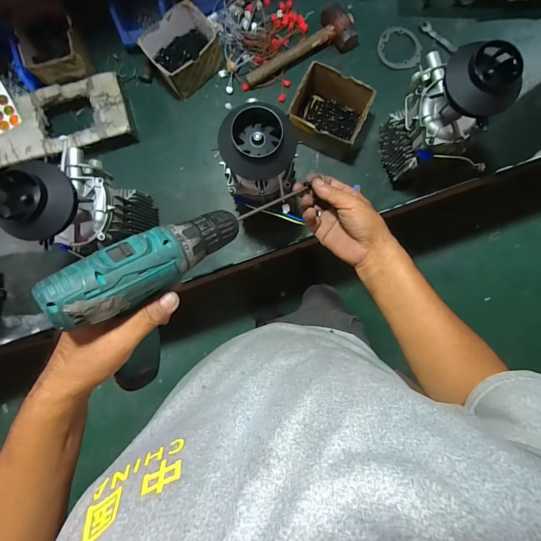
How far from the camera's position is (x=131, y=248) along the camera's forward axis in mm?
278

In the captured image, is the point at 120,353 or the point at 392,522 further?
the point at 120,353

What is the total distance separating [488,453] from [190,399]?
257 mm

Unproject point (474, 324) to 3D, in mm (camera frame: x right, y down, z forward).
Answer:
(994, 256, 1513)

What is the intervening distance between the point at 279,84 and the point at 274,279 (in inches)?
31.88

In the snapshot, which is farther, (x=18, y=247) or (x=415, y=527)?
(x=18, y=247)

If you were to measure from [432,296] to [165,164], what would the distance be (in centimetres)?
64.9

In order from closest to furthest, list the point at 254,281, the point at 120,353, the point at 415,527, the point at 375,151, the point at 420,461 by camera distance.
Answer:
the point at 415,527 → the point at 420,461 → the point at 120,353 → the point at 375,151 → the point at 254,281

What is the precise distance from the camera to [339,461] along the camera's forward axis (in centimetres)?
18.9

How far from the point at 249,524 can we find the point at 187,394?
0.182 metres

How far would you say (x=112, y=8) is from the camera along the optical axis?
2.203 feet

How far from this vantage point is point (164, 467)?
9.11 inches

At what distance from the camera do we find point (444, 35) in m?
0.722

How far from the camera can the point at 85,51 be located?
699 millimetres

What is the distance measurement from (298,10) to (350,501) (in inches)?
36.84

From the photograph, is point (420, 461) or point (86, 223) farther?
point (86, 223)

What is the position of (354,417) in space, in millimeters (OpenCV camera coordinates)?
(58, 99, 219)

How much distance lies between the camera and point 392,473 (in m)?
0.178

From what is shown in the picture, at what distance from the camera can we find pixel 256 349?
14.93 inches

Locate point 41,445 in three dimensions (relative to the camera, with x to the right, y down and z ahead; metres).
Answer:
(-0.195, 0.149, 0.289)

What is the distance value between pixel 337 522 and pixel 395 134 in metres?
0.637

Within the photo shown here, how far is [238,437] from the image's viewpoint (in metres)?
0.243

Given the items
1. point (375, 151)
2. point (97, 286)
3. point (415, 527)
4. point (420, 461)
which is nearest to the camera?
point (415, 527)
